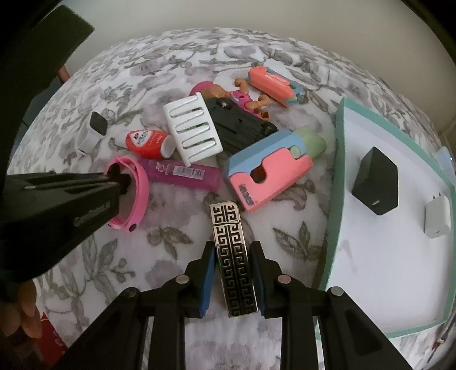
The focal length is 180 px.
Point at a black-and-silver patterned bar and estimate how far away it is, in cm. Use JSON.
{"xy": [232, 256], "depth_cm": 10.7}
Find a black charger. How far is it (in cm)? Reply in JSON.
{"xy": [376, 182], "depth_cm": 10.6}
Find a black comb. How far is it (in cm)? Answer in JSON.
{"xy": [239, 125], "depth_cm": 13.4}
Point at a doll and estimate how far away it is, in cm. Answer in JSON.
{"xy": [228, 94], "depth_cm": 14.4}
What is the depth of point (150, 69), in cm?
22.3
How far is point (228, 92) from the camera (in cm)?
14.7
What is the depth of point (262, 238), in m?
0.128
